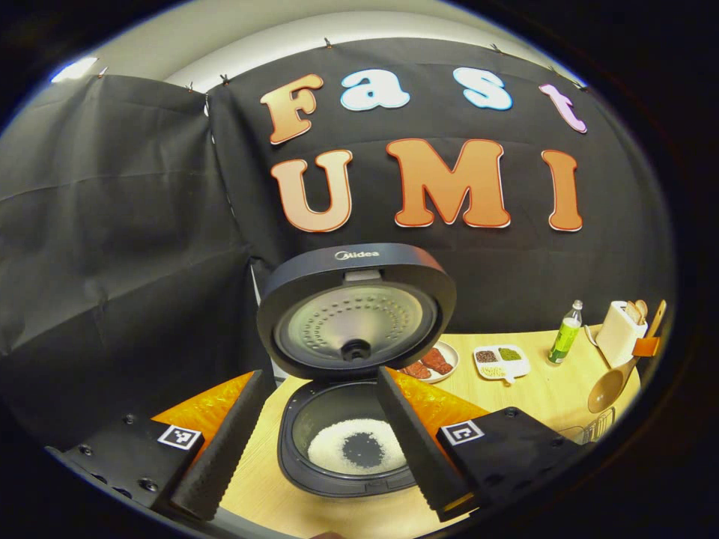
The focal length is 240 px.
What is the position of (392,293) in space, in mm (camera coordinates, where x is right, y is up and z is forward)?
(36, -28, 249)

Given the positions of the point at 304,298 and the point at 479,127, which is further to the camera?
the point at 479,127

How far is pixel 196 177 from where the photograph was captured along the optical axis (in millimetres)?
710

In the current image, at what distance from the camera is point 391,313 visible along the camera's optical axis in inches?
10.89

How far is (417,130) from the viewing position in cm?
60.7

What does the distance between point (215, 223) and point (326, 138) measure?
56.7 centimetres

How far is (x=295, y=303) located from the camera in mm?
218

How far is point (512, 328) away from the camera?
70.4cm

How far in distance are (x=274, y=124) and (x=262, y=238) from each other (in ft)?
1.841

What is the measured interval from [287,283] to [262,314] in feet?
0.186

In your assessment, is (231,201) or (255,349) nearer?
(231,201)

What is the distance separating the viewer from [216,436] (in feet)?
0.186

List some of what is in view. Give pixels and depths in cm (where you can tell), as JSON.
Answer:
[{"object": "white toaster", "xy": [621, 330]}, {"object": "divided dish", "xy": [502, 361], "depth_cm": 52.9}, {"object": "green bottle", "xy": [566, 332]}, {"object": "rice cooker", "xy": [350, 442]}, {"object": "wooden spoon", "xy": [612, 382]}]

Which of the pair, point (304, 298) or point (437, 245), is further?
point (437, 245)

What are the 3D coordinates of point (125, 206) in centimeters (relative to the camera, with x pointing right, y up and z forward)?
(-64.9, 21.8, 40.8)

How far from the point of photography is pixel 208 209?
770 millimetres

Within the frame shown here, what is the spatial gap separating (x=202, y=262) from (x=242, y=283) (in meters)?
0.258

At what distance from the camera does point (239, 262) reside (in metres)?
0.916
